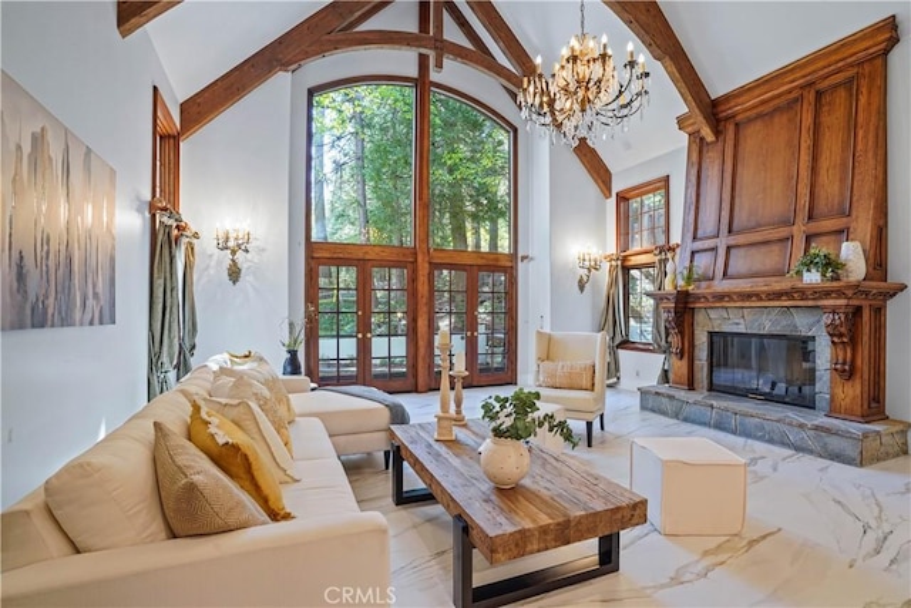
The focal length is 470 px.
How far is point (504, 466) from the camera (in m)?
2.139
